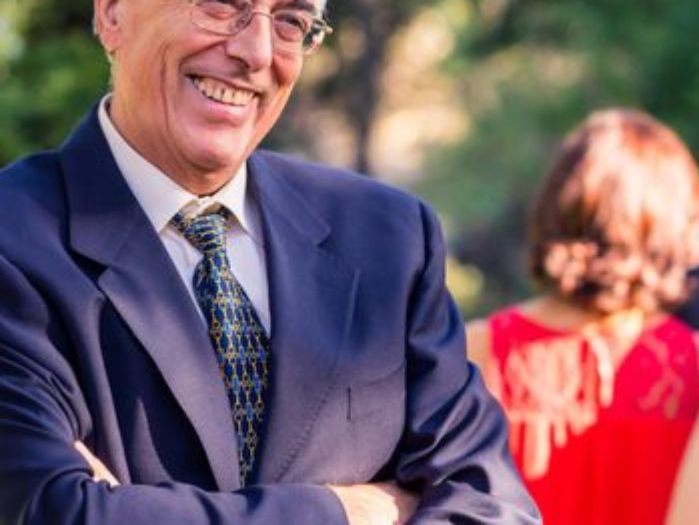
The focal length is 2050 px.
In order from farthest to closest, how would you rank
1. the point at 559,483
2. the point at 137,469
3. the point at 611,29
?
the point at 611,29 > the point at 559,483 > the point at 137,469

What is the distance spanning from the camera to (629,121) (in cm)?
499

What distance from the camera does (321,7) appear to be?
3567 millimetres

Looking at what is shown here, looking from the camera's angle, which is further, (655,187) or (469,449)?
(655,187)

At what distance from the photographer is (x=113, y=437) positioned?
3112mm

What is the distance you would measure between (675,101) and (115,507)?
61.6 ft

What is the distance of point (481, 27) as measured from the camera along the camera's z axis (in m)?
29.1

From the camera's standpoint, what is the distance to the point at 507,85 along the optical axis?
26.4 metres

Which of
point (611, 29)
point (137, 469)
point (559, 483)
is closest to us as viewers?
point (137, 469)

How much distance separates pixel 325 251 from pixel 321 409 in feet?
1.05

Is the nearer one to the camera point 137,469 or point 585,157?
point 137,469

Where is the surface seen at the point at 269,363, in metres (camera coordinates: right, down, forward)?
(-0.13, 0.16, 3.25)

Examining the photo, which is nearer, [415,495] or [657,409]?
[415,495]

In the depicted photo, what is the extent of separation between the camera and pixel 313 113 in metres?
30.9

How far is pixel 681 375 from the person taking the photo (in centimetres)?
480

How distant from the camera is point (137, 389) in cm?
314

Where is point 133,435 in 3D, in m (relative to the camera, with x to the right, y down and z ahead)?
(-0.33, 0.26, 3.13)

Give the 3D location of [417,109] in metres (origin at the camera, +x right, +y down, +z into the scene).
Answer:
(1.24, -2.78, 37.21)

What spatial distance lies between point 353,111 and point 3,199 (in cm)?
2617

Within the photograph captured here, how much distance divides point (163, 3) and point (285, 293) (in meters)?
0.54

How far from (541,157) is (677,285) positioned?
2037cm

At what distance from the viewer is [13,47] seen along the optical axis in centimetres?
2039

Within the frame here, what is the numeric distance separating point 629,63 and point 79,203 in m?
19.7
